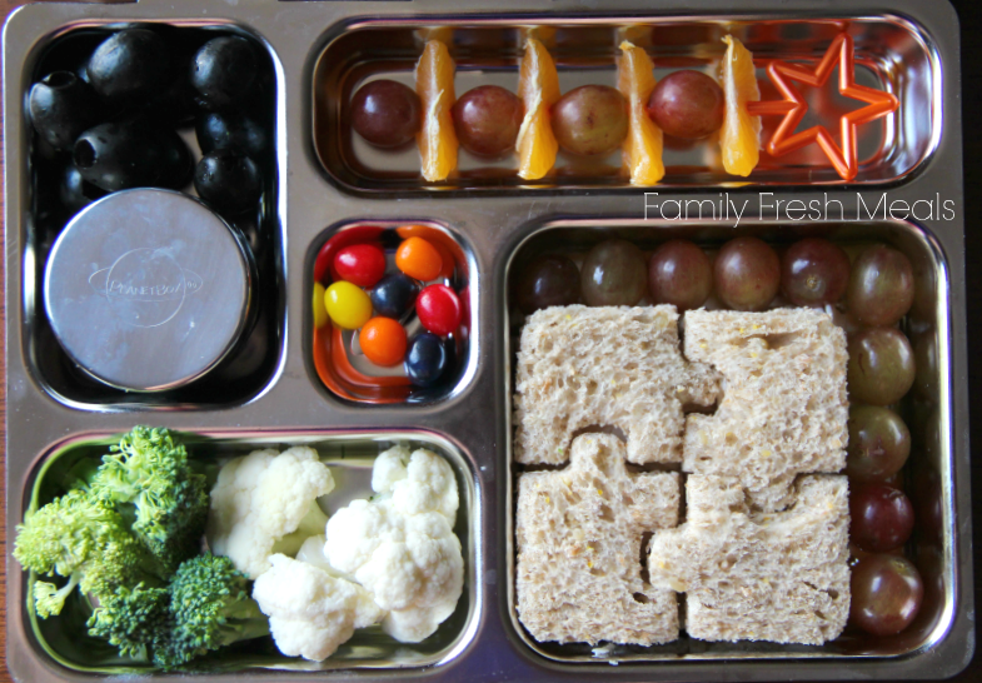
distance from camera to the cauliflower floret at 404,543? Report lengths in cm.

22.9 cm.

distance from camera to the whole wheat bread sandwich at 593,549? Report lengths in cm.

22.4 cm.

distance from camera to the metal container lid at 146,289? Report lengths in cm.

22.3 cm.

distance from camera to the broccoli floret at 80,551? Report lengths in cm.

21.3 cm.

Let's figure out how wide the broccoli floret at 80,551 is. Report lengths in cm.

3.7 cm.

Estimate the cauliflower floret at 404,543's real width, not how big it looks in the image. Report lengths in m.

0.038 m.

